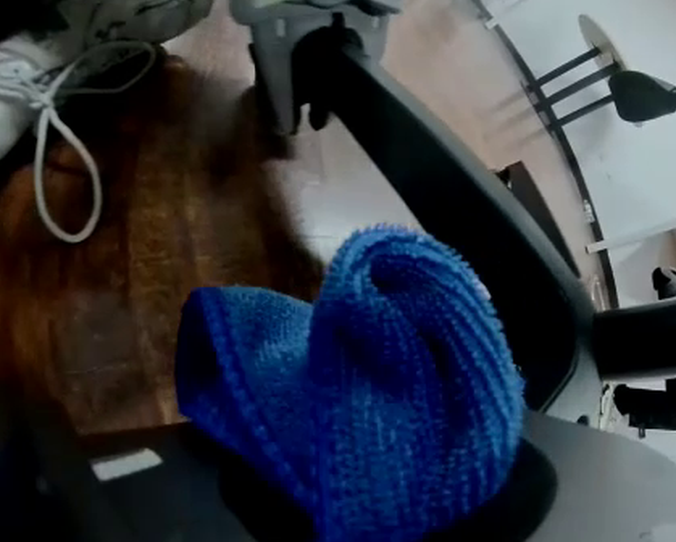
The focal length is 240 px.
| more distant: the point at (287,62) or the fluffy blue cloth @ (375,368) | The point at (287,62) |
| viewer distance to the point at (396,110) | 11.9 cm |
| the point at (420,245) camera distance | 6.5 cm |
